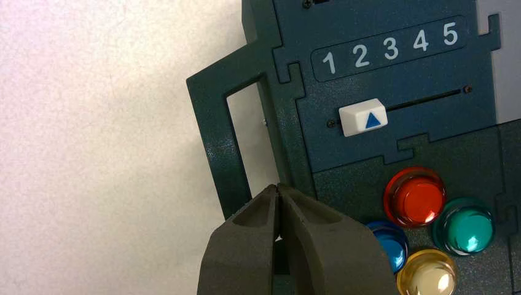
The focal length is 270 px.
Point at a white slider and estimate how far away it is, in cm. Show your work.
Pixel: (363, 116)
Edges: (341, 123), (386, 111)
Size in the image = sqrt((386 - 341)**2 + (123 - 111)**2) = 47 px
Physical size ~ 2.0 cm
Distance from the camera = focal length * physical size / size in the image = 270 * 2.0 / 47 = 11.5 cm
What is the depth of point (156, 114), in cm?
20.9
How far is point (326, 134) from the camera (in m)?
0.13
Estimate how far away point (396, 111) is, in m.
0.13
